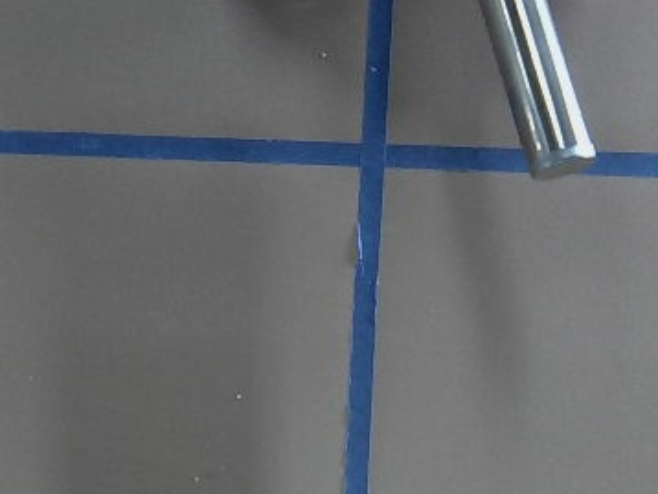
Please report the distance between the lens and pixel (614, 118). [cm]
35.6 cm
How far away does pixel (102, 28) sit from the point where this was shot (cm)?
36.9 cm
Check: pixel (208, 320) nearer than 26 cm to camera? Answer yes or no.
No
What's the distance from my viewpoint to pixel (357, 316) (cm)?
35.7 cm
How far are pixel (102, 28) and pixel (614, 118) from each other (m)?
0.219 m
